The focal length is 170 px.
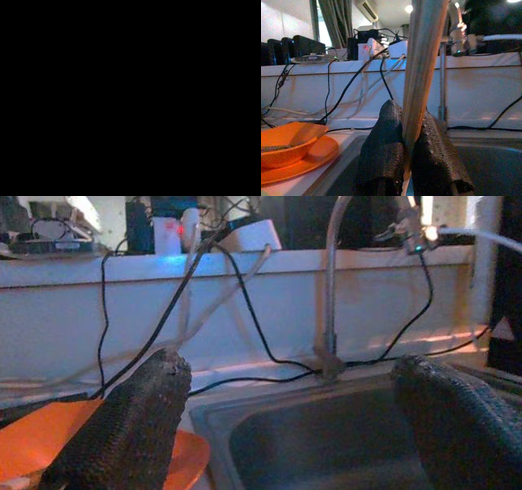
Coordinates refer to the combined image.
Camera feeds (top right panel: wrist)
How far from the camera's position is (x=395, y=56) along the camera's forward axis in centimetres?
46.7

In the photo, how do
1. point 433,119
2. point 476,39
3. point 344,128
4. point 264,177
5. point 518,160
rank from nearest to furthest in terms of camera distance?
point 433,119
point 476,39
point 264,177
point 518,160
point 344,128

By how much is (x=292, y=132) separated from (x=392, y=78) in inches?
12.43

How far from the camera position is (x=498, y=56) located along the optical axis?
43.1 cm

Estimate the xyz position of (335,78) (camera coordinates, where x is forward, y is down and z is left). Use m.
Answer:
(0.532, -0.059, 0.182)

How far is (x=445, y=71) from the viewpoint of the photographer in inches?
17.17

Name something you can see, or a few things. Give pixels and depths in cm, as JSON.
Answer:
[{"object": "chopsticks", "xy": [422, 69], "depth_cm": 5.5}]

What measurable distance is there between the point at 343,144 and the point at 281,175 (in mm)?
158

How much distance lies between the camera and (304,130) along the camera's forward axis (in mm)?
440

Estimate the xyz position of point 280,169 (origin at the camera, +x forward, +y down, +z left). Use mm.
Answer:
(331, 149, 227)

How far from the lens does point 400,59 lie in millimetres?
459

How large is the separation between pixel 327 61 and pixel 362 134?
0.255 metres

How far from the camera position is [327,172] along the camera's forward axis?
32.7 cm

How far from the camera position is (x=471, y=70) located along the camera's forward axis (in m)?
0.458

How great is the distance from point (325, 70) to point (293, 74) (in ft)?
0.408

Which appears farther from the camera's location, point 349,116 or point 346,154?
point 349,116

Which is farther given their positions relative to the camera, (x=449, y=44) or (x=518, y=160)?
(x=518, y=160)

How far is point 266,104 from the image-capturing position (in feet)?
1.982
